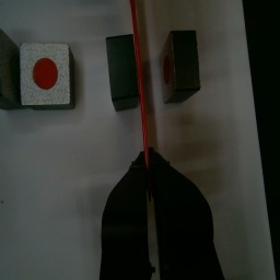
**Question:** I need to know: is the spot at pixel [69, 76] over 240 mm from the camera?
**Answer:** no

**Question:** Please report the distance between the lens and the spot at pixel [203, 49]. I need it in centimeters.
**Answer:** Estimated at 14.7 cm.

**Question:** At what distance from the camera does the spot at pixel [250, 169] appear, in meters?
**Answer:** 0.149 m from the camera.

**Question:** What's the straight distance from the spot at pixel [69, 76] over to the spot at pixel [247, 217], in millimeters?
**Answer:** Best guess: 172 mm.

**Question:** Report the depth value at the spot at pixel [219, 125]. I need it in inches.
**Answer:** About 5.8 in from the camera.

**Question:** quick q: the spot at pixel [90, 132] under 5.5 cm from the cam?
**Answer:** no

